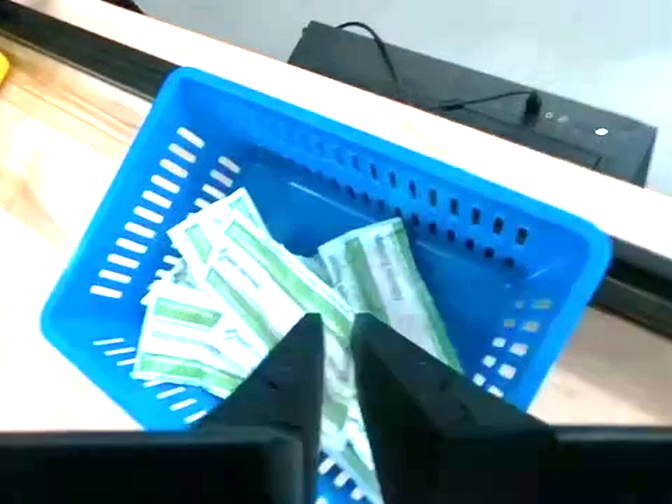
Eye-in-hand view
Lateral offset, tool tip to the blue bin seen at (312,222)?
Left by 5 millimetres.
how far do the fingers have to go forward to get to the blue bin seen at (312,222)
92 millimetres.
